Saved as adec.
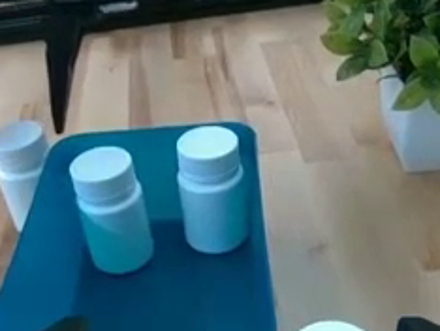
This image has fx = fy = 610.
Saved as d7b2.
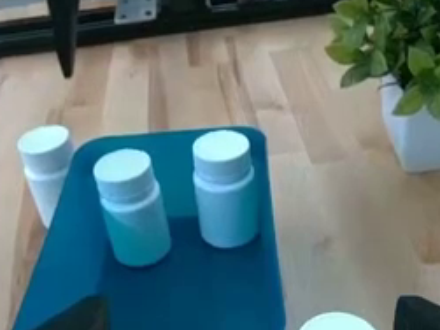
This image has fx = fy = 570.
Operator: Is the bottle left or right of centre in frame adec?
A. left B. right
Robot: A.
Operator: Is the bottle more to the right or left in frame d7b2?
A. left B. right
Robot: A.
